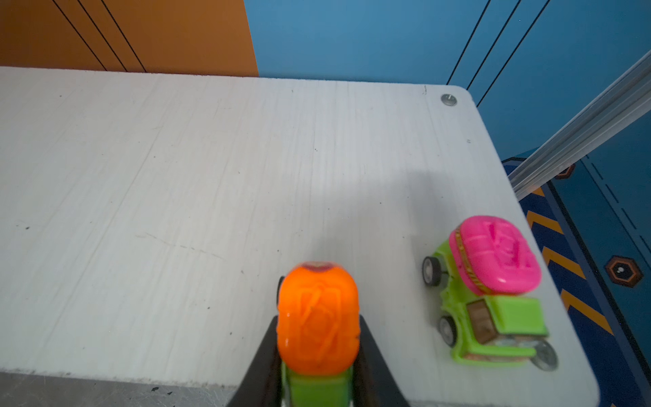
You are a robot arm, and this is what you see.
- point (527, 154) distance from viewpoint: 51cm
- point (525, 157) distance from viewpoint: 52cm
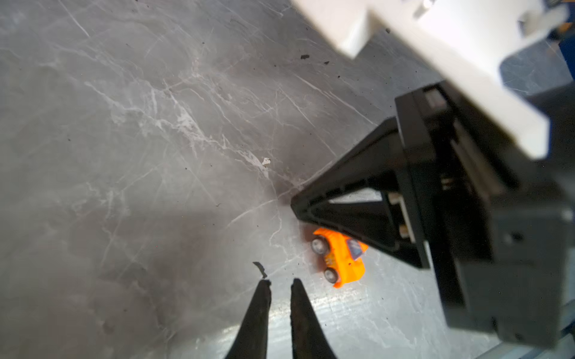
- point (172, 264) distance from viewpoint: 14cm
- point (178, 34) distance from viewpoint: 17cm
